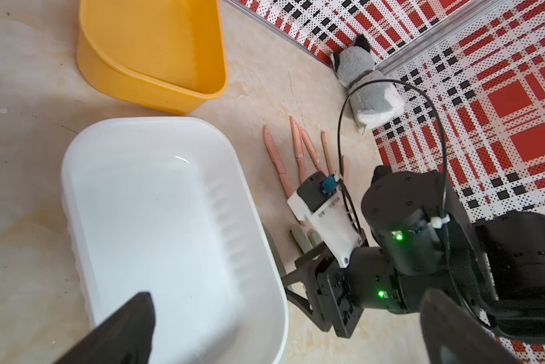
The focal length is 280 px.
Identify the one nearer the gripper fingertips: the white storage box at pixel x=165, y=227 or the yellow storage box at pixel x=151, y=48.
a: the white storage box
b: the yellow storage box
a
